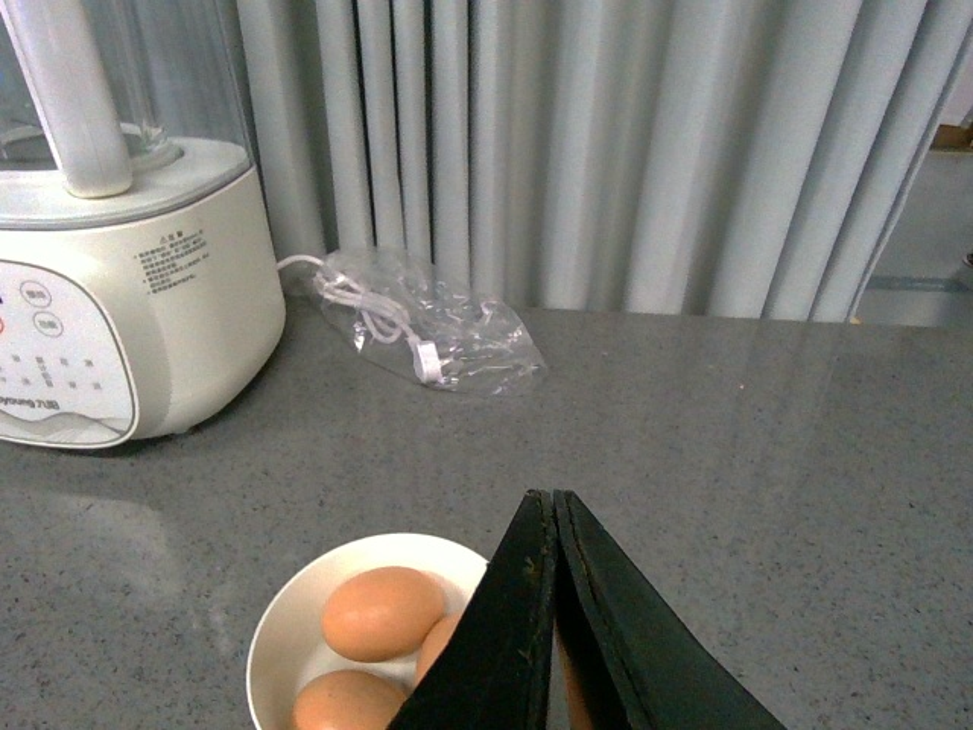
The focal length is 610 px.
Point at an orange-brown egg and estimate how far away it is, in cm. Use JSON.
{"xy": [380, 615], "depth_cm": 27.5}
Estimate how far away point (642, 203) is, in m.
0.611
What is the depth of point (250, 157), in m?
0.465
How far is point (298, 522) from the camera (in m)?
0.376
